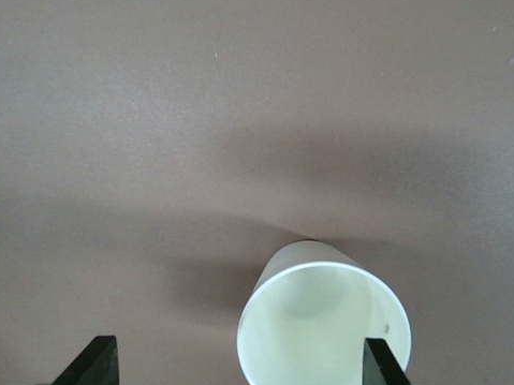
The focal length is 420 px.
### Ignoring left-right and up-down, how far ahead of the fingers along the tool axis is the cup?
About 10.2 centimetres.

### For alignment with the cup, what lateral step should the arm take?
Right: 4.1 centimetres.

